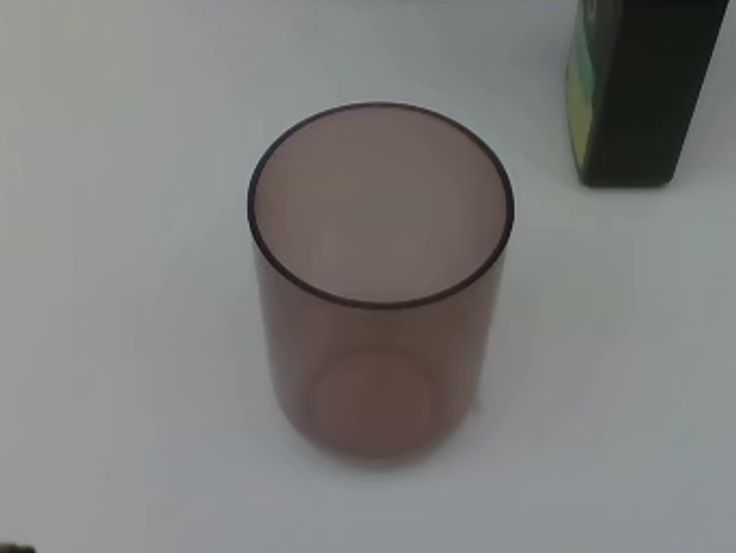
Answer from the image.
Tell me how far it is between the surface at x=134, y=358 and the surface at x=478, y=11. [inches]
8.9 in
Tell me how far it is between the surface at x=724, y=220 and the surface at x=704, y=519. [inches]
5.2 in
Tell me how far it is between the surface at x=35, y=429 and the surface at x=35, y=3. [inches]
8.6 in
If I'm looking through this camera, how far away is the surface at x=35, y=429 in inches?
17.2 in
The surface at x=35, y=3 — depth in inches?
22.5 in
